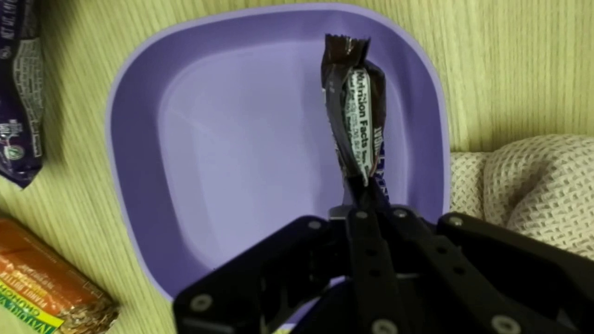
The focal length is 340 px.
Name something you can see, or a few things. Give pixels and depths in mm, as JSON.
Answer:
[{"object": "beige cloth", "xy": [539, 189], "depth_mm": 163}, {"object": "purple plate", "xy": [250, 138], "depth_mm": 211}, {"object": "dark brown wrapped snack bar", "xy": [359, 112], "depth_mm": 151}]

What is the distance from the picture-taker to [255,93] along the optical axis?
0.203m

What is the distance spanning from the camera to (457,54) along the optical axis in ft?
0.631

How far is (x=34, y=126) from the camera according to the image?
20.4 cm

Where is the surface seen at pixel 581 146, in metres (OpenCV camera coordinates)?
(0.134, -0.008, 0.161)

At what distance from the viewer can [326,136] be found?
207 millimetres

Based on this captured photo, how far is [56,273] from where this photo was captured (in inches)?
9.11

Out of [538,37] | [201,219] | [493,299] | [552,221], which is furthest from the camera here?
[201,219]

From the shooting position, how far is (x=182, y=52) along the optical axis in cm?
18.7

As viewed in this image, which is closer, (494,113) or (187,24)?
(187,24)

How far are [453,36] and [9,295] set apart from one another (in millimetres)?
323

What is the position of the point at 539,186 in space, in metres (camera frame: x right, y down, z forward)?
(0.115, 0.011, 0.163)

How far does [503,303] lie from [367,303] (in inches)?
1.17

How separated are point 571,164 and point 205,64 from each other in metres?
0.195

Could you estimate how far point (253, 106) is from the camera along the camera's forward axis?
205mm

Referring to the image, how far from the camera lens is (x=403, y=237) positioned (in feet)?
0.356

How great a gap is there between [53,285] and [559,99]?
1.107 feet

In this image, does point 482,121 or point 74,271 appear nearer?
point 482,121
